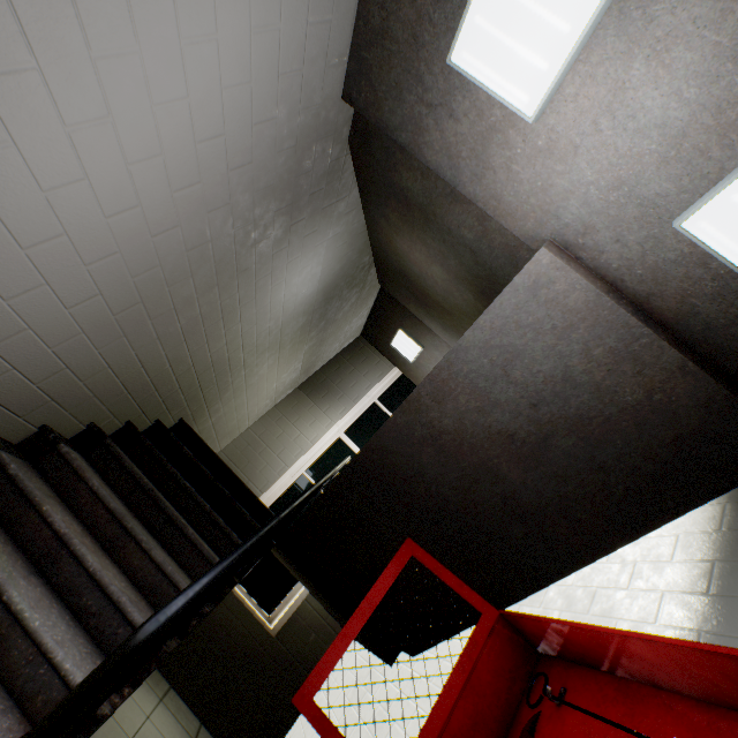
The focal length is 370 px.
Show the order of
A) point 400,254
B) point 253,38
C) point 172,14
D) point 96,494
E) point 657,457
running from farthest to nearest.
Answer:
1. point 400,254
2. point 96,494
3. point 657,457
4. point 253,38
5. point 172,14

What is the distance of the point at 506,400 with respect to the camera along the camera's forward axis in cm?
219

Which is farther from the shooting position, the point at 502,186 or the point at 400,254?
the point at 400,254

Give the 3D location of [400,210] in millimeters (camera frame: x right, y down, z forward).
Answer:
(246, -1229, 2859)

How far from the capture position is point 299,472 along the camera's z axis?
5605 mm

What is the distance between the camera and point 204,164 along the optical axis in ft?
6.04

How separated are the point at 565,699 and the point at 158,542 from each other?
2.39m

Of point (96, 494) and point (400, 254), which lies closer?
point (96, 494)

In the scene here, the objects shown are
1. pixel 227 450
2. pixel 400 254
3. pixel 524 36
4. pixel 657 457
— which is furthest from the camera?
pixel 227 450

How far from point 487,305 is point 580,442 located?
1.41 metres

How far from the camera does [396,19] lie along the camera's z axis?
180 centimetres

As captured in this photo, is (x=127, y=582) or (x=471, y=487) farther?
(x=471, y=487)

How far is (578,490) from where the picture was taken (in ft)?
7.09

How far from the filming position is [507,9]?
1477mm

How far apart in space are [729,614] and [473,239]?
2.17m

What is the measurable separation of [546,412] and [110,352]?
2622mm

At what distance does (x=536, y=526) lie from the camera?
2.33 metres

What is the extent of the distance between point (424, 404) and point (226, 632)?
13.3 feet

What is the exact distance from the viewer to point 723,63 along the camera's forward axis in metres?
1.24

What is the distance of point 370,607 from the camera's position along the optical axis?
2086 mm

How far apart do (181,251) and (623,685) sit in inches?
118

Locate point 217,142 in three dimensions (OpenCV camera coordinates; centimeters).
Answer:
(-74, -111, 181)

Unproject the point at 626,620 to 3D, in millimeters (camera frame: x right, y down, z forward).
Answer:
(1239, 1212, 1774)
